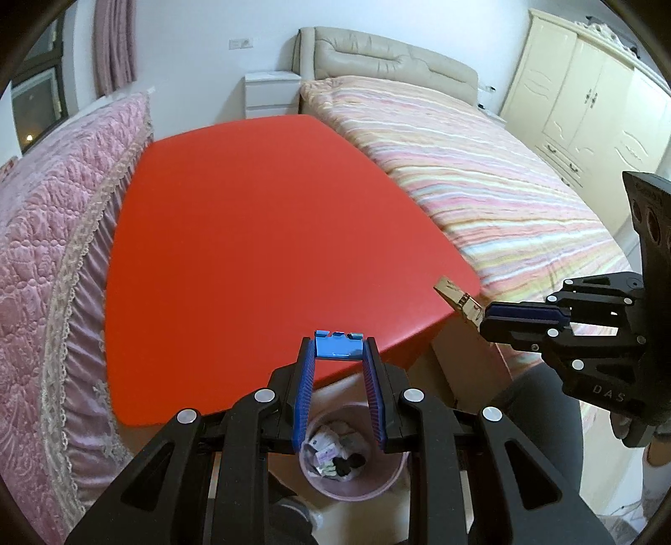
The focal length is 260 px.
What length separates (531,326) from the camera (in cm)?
11.9

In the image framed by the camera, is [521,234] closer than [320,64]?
Yes

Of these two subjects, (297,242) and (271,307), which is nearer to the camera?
(271,307)

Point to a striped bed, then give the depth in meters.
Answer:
(482,179), 0.735 meters

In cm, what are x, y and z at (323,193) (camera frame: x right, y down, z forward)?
(-2.5, -15.6, 42.5)

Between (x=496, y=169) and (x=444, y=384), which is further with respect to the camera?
(x=496, y=169)

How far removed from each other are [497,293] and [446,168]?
467mm

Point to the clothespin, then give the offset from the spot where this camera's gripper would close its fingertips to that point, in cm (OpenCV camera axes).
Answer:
(456, 298), offset (7.6, -2.6, 2.3)

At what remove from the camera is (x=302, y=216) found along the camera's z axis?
0.382m

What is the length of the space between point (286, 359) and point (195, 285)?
14.8 centimetres

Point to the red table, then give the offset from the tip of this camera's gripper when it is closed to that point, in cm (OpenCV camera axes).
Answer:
(252, 218), offset (-12.8, -13.4, 23.4)

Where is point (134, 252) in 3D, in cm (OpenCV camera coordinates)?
(-30.4, -4.8, 29.4)

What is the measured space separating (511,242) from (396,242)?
389 millimetres

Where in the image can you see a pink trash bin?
(352, 461)

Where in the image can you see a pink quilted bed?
[46,251]

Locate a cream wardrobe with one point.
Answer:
(587, 97)

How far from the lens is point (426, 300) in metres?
0.320

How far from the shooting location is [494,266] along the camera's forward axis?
480 mm

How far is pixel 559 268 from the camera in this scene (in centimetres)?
54.2

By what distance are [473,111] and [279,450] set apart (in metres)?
2.247

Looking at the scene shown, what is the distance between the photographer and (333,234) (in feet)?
1.200

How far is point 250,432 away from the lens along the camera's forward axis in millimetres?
61

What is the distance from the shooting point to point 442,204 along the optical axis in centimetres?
57.3
